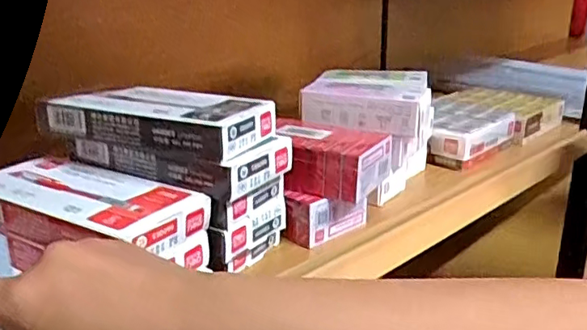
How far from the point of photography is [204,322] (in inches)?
8.86

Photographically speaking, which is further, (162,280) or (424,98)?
(424,98)

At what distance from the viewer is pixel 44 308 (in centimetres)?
22.9

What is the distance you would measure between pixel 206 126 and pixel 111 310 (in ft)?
0.43

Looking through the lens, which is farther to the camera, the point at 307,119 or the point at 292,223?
the point at 307,119

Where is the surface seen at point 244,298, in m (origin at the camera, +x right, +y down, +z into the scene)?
(-0.021, 0.056, 0.235)

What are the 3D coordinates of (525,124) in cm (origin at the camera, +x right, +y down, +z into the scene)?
(29.8, -5.1, 71.2)

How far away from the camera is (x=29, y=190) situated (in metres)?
0.35

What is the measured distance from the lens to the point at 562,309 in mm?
219

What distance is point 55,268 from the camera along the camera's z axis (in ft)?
0.79

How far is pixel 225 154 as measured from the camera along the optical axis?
0.33 m

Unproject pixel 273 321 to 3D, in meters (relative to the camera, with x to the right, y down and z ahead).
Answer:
(-0.008, 0.064, 0.226)

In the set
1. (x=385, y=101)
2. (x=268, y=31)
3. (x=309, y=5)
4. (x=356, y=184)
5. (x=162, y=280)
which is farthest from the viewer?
(x=268, y=31)

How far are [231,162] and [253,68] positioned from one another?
879 mm

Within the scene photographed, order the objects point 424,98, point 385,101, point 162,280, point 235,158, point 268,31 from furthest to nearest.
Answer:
point 268,31 > point 424,98 > point 385,101 > point 235,158 > point 162,280

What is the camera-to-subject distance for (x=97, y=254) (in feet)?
0.83

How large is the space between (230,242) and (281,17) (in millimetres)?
701

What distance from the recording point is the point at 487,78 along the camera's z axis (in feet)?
3.03

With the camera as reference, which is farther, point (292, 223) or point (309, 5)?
point (309, 5)

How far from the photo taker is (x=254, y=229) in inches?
14.87

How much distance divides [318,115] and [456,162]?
18.7 cm

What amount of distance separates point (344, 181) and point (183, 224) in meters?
0.14

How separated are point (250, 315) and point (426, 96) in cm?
36.1
